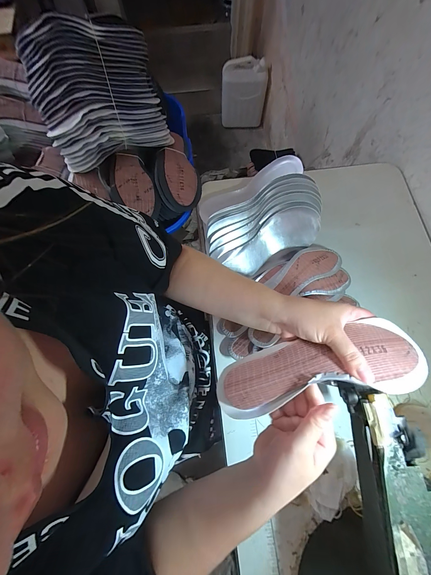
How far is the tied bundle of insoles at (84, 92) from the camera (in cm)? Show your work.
Opposite edges: (46, 12), (92, 170)
Actual size ≈ 35.8 cm
Apparent size = √((92 - 46)² + (170 - 12)²) = 165 px
Focal length ≈ 240 px
Depth = focal length × actual size / apparent size = 240 × 35.8 / 165 = 52.1 cm
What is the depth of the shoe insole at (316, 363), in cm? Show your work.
Opposite edges: (216, 386), (423, 353)
Actual size ≈ 24.9 cm
Apparent size = √((423 - 216)² + (386 - 353)²) = 210 px
Depth = focal length × actual size / apparent size = 240 × 24.9 / 210 = 28.5 cm
